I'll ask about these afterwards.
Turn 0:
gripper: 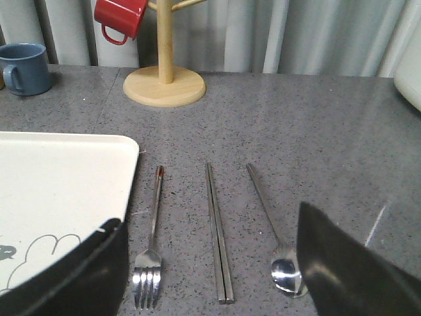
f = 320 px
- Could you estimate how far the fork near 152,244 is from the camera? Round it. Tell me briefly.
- Roughly 33 cm from the viewpoint.
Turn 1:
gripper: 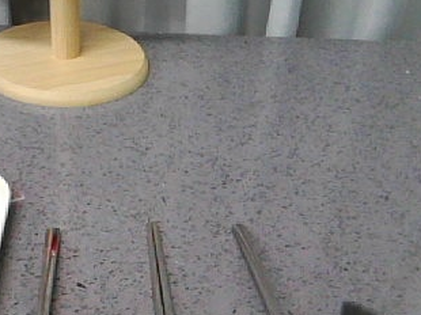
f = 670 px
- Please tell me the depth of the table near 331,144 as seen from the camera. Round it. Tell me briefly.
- Depth: 53 cm.
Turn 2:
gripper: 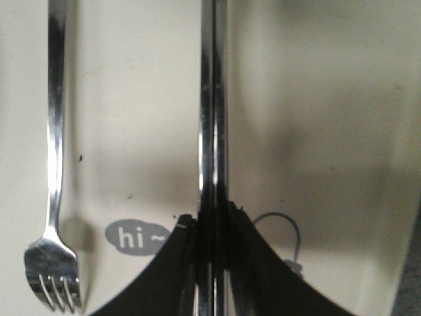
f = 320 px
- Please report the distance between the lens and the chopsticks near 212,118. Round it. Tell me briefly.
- 12 cm or so.
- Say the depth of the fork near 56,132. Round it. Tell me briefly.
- Around 14 cm.
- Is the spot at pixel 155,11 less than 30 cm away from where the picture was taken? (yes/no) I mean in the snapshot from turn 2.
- Yes.
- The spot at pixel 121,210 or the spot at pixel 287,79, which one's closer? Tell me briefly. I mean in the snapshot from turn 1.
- The spot at pixel 121,210, it seems.
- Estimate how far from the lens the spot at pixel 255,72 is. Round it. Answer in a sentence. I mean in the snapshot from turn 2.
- I'd estimate 13 cm.
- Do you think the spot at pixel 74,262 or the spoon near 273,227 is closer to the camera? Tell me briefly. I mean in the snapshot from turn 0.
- The spot at pixel 74,262, I think.
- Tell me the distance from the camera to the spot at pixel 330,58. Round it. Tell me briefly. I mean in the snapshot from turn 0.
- Somewhere near 69 cm.
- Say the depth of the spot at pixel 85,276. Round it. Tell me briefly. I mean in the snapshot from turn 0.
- Approximately 8 cm.
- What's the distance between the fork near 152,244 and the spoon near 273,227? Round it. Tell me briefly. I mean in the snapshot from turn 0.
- 13 cm or so.
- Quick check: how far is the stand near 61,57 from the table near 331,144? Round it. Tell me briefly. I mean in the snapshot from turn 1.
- ~24 cm
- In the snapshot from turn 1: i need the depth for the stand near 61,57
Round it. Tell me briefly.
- 58 cm or so.
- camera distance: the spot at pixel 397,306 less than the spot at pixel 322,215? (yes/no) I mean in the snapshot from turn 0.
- Yes.
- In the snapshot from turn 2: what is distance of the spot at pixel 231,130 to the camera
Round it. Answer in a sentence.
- That's 14 cm.
